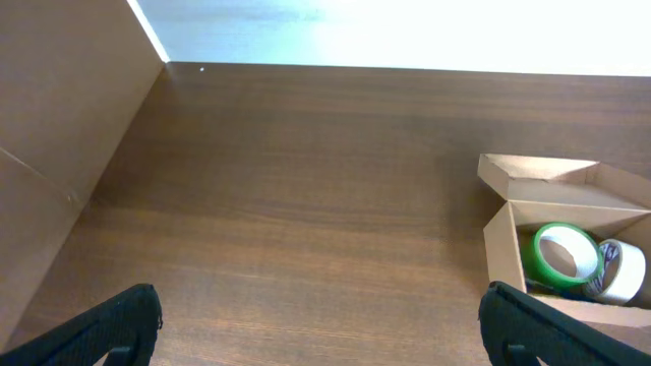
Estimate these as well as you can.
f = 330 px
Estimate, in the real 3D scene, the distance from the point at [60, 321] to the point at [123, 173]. 28.2 centimeters.
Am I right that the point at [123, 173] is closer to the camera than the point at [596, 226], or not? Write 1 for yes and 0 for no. 0
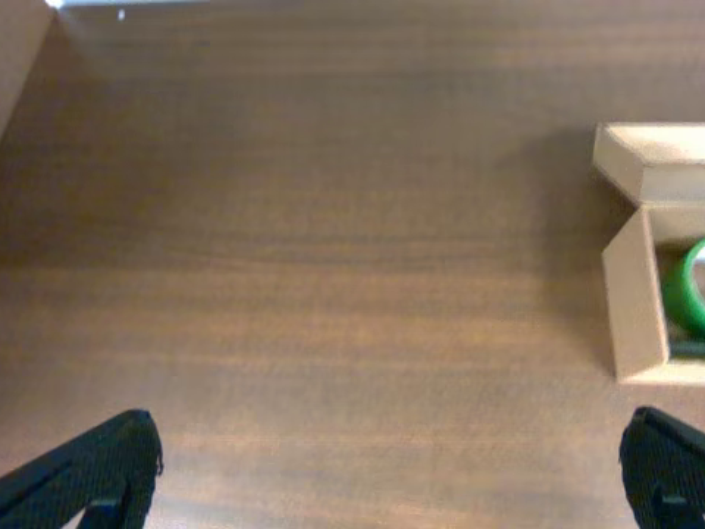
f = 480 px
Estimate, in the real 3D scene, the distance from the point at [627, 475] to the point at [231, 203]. 52.6 centimeters.
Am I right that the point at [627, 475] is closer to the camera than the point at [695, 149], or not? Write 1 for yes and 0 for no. 1
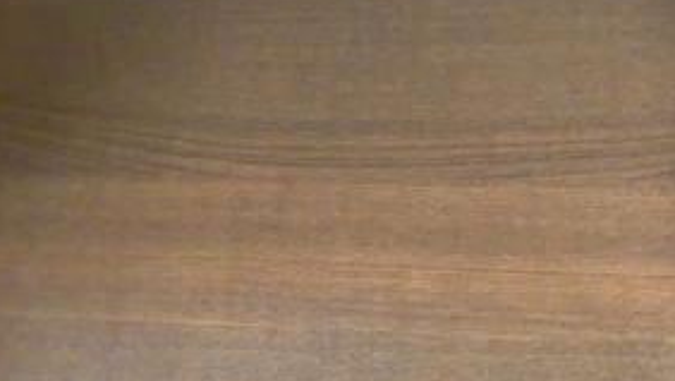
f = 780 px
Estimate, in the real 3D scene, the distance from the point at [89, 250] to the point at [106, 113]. 10.2 centimeters.
